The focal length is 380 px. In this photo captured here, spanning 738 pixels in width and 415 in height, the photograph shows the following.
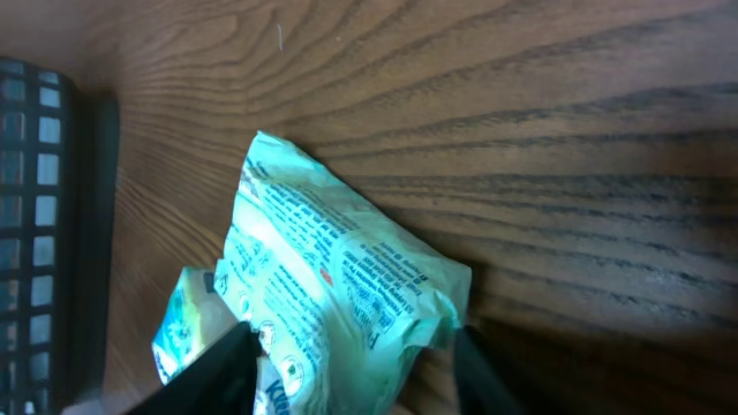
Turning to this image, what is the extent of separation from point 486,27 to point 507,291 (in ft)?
0.24

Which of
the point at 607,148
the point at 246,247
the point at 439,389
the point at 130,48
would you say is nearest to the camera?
the point at 607,148

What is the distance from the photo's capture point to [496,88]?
104 millimetres

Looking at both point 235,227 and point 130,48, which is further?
point 130,48

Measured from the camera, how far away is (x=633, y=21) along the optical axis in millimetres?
82

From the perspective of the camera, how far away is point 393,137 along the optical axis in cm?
12.9

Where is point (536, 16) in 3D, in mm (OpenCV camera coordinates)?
(45, -49, 97)

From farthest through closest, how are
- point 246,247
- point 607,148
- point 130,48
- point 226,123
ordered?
point 130,48, point 226,123, point 246,247, point 607,148

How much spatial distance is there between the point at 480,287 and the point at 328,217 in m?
0.05

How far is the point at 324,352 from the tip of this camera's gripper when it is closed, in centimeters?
1.6

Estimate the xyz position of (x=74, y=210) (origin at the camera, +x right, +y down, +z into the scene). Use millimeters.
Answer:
(-268, 4, 341)

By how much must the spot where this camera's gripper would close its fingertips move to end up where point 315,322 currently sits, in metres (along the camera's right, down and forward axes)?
(-0.014, -0.001, 0.013)

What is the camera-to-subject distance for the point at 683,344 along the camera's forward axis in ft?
0.25

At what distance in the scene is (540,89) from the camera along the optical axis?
0.314ft

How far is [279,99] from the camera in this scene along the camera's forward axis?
17.5cm

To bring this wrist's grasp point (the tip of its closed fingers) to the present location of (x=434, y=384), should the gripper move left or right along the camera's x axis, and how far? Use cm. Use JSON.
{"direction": "right", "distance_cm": 2.1}

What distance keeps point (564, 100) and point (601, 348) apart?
60 millimetres

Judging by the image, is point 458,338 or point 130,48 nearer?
point 458,338

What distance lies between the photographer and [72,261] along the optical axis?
0.35 metres

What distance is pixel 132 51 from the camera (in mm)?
339

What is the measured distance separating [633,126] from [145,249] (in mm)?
328

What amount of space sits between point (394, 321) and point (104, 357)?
43.3 cm

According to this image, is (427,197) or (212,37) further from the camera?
(212,37)

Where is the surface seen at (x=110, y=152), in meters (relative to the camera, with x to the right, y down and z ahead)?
(-0.248, -0.051, 0.359)

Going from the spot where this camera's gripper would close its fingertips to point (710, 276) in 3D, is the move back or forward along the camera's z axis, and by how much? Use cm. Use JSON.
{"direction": "back", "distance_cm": 2.2}

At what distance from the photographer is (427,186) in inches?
4.68

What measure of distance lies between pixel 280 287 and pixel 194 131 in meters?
0.16
